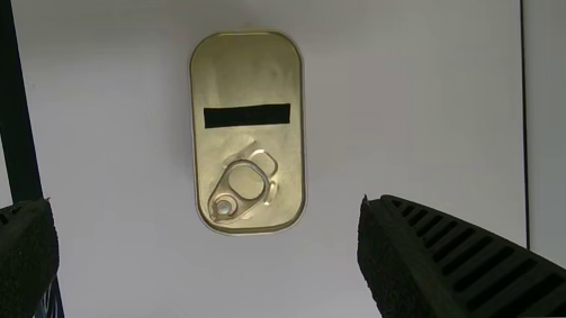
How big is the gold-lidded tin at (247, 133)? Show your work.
Real size ≈ 10.0 cm
Edge pixels: (245, 32), (250, 233)
Size in the image = √((250 - 245)² + (233 - 32)²) = 201 px
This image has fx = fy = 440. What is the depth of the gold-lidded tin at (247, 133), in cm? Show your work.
Depth = focal length × real size / size in the image = 440 × 10.0 / 201 = 21.9 cm
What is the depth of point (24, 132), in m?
0.26
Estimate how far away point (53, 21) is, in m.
0.25
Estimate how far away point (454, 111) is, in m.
0.27
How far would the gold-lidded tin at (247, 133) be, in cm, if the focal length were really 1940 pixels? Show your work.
Depth = focal length × real size / size in the image = 1940 × 10.0 / 201 = 96.5 cm
